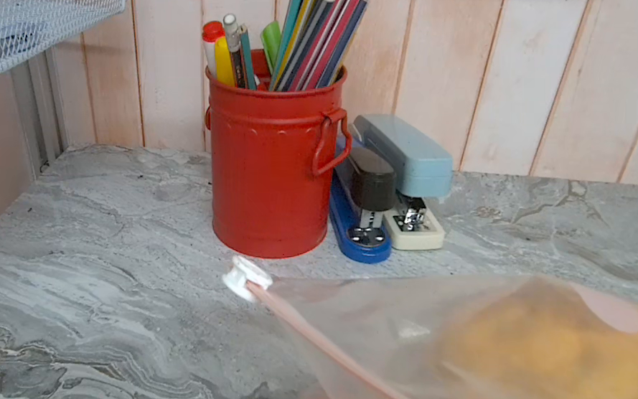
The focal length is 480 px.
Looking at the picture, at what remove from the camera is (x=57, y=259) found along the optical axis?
0.314m

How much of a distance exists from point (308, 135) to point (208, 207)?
0.127m

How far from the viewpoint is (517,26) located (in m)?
0.439

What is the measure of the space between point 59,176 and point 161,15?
16.6 cm

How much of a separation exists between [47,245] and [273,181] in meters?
0.174

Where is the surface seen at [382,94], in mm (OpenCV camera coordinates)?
(53, -88, 456)

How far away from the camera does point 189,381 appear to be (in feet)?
0.806

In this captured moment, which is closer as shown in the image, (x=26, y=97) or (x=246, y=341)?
(x=246, y=341)

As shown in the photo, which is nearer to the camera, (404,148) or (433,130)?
(404,148)

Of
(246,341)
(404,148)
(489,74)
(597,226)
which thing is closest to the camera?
(246,341)

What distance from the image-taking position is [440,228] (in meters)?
0.375

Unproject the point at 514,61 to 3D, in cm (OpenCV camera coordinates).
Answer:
(16.0, -10.9, 45.1)

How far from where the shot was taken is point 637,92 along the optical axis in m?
0.465

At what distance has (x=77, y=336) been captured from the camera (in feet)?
0.850

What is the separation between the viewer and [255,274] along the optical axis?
0.323 metres

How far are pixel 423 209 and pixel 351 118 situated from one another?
125 mm

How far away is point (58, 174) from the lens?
0.413 meters

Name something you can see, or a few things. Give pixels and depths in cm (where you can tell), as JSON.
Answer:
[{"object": "red pencil cup", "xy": [268, 174], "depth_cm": 31.1}, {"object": "zipper bag", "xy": [414, 347]}, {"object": "white slider", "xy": [240, 278], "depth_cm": 31.9}]
